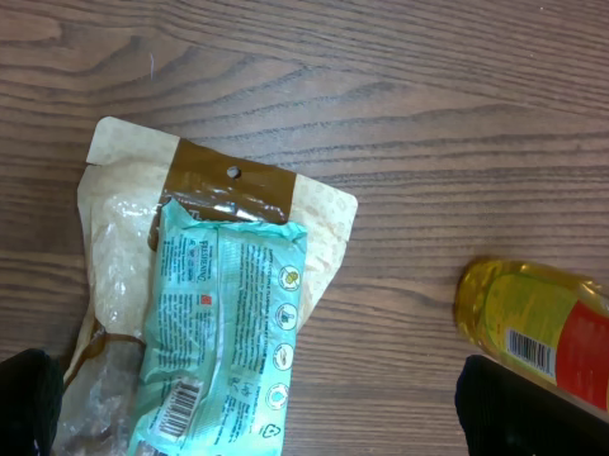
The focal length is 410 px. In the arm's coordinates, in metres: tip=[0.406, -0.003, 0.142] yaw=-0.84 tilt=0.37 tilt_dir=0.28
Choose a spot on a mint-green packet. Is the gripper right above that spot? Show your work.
Mint-green packet: pixel (229, 270)
Spot straight below the gripper: (214, 272)
Offset right in the image ≈ 0.008 m
Offset up in the image ≈ 0.001 m
Image right, in the arm's axes = (cos(yaw), sin(yaw)) = (cos(-0.84), sin(-0.84)) = (0.667, -0.745)
Image up, in the arm's axes = (-sin(yaw), cos(yaw)) = (0.745, 0.667)
Move = offset right * image right + offset up * image up = 0.008 * (0.667, -0.745) + 0.001 * (0.745, 0.667) = (0.006, -0.005) m
New position = tip + move = (0.406, -0.003) + (0.006, -0.005) = (0.412, -0.008) m
Length of the move = sqrt(0.006^2 + (-0.005)^2) = 0.008 m
Lined up (within 0.02 m)? 0.008 < 0.02, so yes
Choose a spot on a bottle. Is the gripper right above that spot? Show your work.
Bottle: pixel (538, 314)
Spot straight below the gripper: (214, 272)
Offset right in the image ≈ 0.170 m
Offset up in the image ≈ -0.025 m
Image right, in the arm's axes = (cos(yaw), sin(yaw)) = (cos(-0.84), sin(-0.84)) = (0.667, -0.745)
Image up, in the arm's axes = (-sin(yaw), cos(yaw)) = (0.745, 0.667)
Move = offset right * image right + offset up * image up = 0.170 * (0.667, -0.745) + (-0.025) * (0.745, 0.667) = (0.095, -0.143) m
New position = tip + move = (0.406, -0.003) + (0.095, -0.143) = (0.501, -0.146) m
Length of the move = sqrt(0.095^2 + (-0.143)^2) = 0.172 m
Lined up (within 0.02 m)? 0.172 >= 0.02, so no
